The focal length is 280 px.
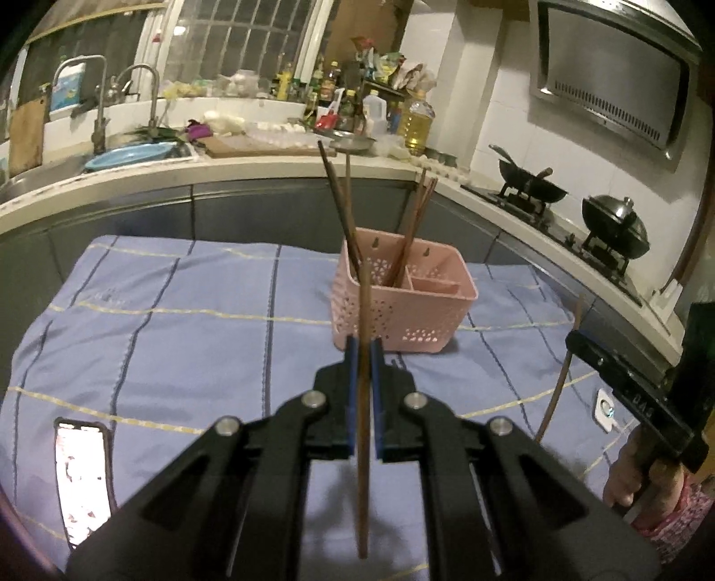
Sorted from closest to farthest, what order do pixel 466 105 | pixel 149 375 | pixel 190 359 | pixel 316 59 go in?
1. pixel 149 375
2. pixel 190 359
3. pixel 316 59
4. pixel 466 105

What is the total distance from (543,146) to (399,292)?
1263 mm

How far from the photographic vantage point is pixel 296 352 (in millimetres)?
309

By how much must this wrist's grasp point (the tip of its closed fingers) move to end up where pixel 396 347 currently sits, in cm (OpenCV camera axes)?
(4.4, 4.8, 21.4)

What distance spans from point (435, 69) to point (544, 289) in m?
1.138

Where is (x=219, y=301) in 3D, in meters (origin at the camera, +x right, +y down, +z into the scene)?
(-0.190, 0.025, 0.331)

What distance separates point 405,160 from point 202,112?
84.7cm

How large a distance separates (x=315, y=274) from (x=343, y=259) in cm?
14.5

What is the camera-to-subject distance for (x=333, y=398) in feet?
0.263

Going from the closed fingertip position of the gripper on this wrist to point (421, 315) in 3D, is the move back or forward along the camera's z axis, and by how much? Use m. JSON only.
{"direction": "forward", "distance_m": 0.184}

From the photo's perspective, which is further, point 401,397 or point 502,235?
point 502,235

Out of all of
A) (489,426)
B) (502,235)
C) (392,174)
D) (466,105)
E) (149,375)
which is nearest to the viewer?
(489,426)

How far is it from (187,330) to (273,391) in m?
0.129

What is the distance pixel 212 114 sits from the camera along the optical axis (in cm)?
73.5

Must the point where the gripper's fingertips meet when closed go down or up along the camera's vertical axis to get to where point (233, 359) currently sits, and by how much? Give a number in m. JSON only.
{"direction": "down", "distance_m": 0.050}

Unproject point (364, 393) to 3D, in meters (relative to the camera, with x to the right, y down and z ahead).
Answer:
(0.001, 0.048, 0.112)

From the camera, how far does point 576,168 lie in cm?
89.9

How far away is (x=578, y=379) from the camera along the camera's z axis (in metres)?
0.382

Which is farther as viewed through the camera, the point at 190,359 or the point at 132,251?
the point at 132,251

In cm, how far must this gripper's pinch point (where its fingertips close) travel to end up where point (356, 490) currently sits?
16.7

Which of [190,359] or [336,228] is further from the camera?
[336,228]

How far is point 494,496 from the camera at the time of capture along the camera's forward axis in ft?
0.156

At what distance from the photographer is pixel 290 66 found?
0.962m

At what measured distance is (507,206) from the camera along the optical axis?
0.843 meters

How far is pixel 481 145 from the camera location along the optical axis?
121.7cm

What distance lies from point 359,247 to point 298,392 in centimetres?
18.8

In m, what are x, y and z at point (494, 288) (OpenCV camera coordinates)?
(0.299, 0.012, 0.574)
